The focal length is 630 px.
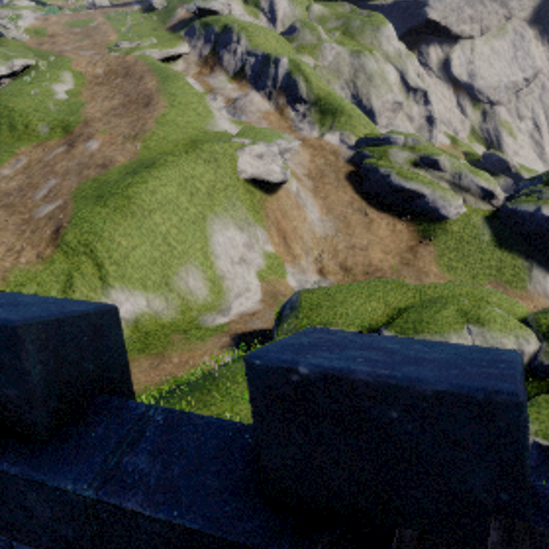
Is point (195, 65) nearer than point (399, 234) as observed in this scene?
No

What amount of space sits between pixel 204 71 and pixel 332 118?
15.3 meters

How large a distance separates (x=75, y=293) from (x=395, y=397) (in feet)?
94.6

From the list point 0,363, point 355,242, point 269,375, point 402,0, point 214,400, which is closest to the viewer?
point 269,375

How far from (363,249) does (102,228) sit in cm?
1579

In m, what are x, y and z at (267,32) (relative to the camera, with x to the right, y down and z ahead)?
(-0.40, -22.08, 55.46)

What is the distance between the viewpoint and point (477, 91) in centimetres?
6783

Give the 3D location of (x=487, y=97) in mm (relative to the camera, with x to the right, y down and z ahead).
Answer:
(21502, -18635, 67836)

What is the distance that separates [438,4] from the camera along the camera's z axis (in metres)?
65.4

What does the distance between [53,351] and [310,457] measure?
2.00m

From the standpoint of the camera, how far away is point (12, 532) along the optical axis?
4.71 metres

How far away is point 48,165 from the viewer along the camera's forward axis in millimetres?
38459

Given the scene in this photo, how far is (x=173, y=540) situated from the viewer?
4125 millimetres

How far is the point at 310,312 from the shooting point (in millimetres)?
27468

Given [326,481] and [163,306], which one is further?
[163,306]

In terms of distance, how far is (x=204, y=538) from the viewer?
402cm

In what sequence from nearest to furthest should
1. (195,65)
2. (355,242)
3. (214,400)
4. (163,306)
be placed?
(214,400), (163,306), (355,242), (195,65)

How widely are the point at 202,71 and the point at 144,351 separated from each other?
1344 inches

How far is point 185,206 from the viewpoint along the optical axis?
34230 millimetres

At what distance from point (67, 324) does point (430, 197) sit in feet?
122

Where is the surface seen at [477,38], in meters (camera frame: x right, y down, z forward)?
(21.39, -25.39, 68.68)

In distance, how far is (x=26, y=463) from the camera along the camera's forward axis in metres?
4.52

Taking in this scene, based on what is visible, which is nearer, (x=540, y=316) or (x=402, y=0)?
(x=540, y=316)
